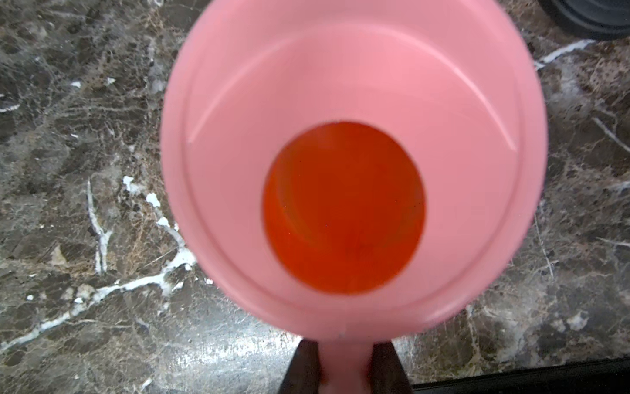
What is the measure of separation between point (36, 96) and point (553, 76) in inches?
16.60

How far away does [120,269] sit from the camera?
25.0cm

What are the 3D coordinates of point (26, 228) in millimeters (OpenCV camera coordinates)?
(-229, 22, 259)

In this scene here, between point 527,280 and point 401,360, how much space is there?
113mm

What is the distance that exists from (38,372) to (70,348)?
29mm

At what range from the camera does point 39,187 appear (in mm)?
259

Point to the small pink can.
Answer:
[352,94]

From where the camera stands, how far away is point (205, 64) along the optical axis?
6.8 cm

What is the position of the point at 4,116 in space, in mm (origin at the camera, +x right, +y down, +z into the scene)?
(-253, -63, 263)

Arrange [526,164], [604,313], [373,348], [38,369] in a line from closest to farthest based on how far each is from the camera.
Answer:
1. [526,164]
2. [373,348]
3. [604,313]
4. [38,369]

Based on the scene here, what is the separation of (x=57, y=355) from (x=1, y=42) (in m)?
0.24

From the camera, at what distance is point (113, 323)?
0.25m

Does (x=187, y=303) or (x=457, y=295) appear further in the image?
(x=187, y=303)

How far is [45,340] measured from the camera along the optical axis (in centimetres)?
25.4

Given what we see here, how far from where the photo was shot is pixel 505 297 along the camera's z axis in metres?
0.21

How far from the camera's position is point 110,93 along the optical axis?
25.4 centimetres

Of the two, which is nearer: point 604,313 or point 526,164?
point 526,164

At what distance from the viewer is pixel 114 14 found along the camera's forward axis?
25.4 centimetres
